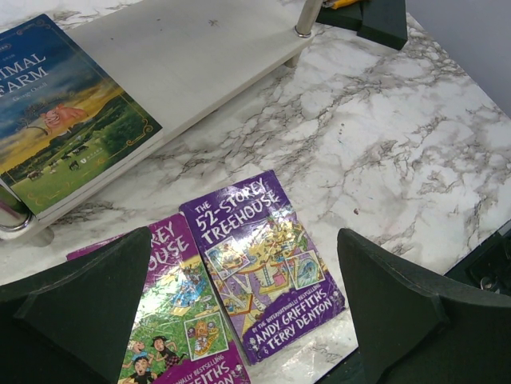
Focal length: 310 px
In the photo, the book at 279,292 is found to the right of the gripper.
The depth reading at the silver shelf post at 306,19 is 19 in.
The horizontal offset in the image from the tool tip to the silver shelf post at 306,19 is 3 in right.
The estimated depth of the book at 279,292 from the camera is 14 in.
